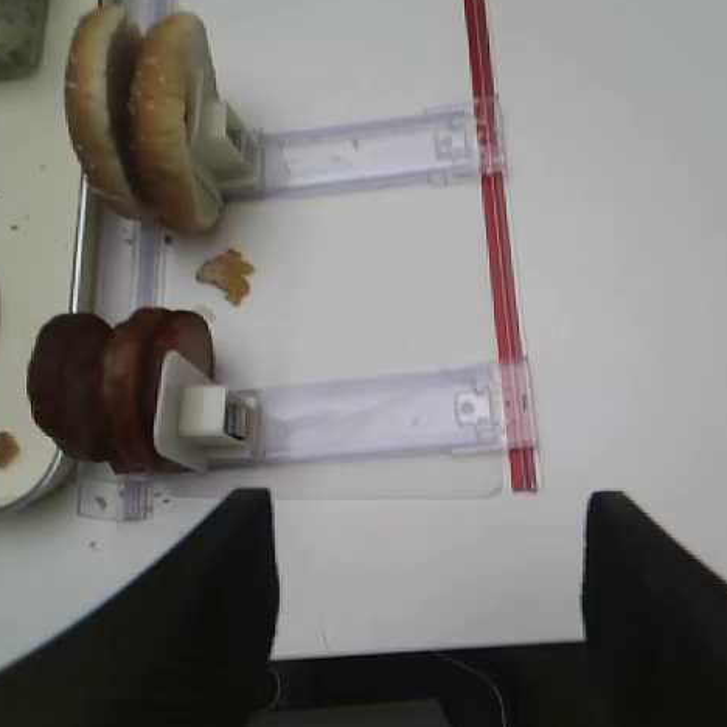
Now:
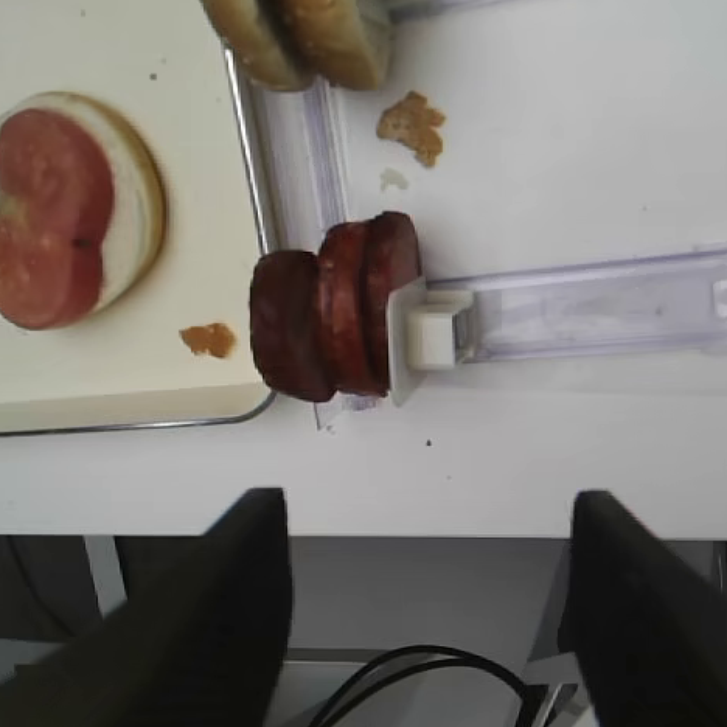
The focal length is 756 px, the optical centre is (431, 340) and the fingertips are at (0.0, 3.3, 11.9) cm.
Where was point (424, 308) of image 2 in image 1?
[204, 385]
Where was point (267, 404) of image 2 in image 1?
[33, 496]
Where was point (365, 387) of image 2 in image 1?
[135, 454]
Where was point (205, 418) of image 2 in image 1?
out of view
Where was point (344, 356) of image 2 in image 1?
[115, 399]
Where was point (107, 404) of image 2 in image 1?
out of view
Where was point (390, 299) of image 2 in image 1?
[168, 355]
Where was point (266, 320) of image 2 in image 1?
[48, 351]
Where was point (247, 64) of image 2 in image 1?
[92, 170]
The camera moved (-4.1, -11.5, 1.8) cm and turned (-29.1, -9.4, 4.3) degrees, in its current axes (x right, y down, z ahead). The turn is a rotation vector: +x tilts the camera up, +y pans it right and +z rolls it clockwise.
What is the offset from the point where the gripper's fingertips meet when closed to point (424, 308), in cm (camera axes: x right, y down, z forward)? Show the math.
In image 1: (204, 385)
Lens distortion: small
Corrected for the turn = (204, 385) rotated by (29.1, 9.4, -4.3) degrees = (310, -4)
Shift in y = -4 - 308 = -312 px
Pixels from centre = -4 - 340 = -344 px
Depth = (focal length * move down - pixels from centre * move ahead) / shift = (756 * (-11.5) - (-344) * 1.8) / (-312) = (-8694 - (-619.2)) / (-312) = -8074.8 / (-312) = 25.9 cm
Right of the camera = (x - centre x) * depth / focal length = (424 - 431) * 25.9 / 756 = -0.2 cm
Down from the camera = (y - centre y) * depth / focal length = (308 - 340) * 25.9 / 756 = -1.1 cm
Offset = (right, down, depth) - fingertips = (-0.2, -1.1, 25.9) - (0.0, 3.3, 11.9) = (-0.2, -4.4, 14.0) cm
Between the fingers? no
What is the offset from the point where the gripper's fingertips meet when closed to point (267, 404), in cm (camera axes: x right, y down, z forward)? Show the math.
In image 1: (33, 496)
Lens distortion: small
Corrected for the turn = (33, 496) rotated by (29.1, 9.4, -4.3) degrees = (174, 129)
Shift in y = 129 - 404 = -275 px
Pixels from centre = 129 - 340 = -211 px
Depth = (focal length * move down - pixels from centre * move ahead) / shift = (756 * (-11.5) - (-211) * 1.8) / (-275) = (-8694 - (-379.8)) / (-275) = -8314.2 / (-275) = 30.2 cm
Right of the camera = (x - centre x) * depth / focal length = (267 - 431) * 30.2 / 756 = -6.6 cm
Down from the camera = (y - centre y) * depth / focal length = (404 - 340) * 30.2 / 756 = 2.6 cm
Offset = (right, down, depth) - fingertips = (-6.6, 2.6, 30.2) - (0.0, 3.3, 11.9) = (-6.6, -0.7, 18.3) cm
Between the fingers? no
